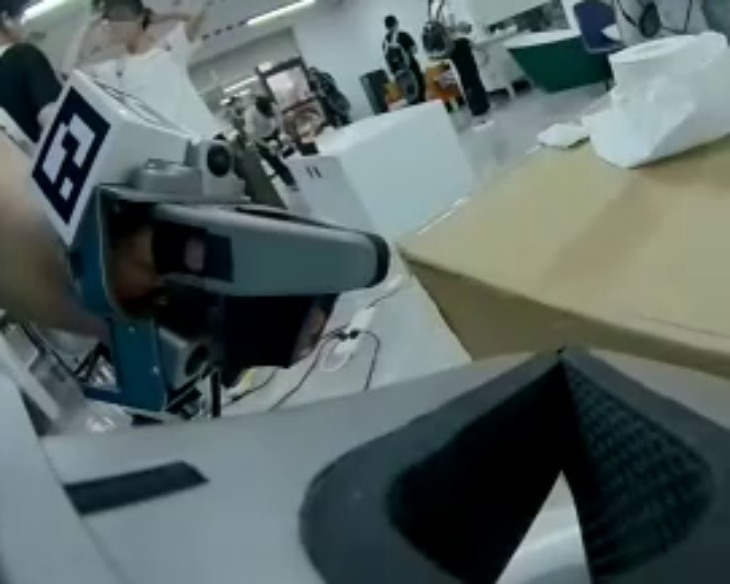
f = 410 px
Measured from the camera, the surface at (300, 173) is 3.01 m away.
The depth of the surface at (206, 224) is 0.19 m.
Seen from the camera, the surface at (276, 41) lies at a depth of 5.33 m.
The camera sees the surface at (367, 372) at a depth of 1.49 m.
Measured from the camera, the surface at (362, 192) sits behind the surface at (612, 165) by 1.94 m.
Relative to the camera, the surface at (359, 12) sits at a depth of 4.83 m.
The straight-line distance between the surface at (612, 165) and the surface at (276, 41) is 6.14 m.
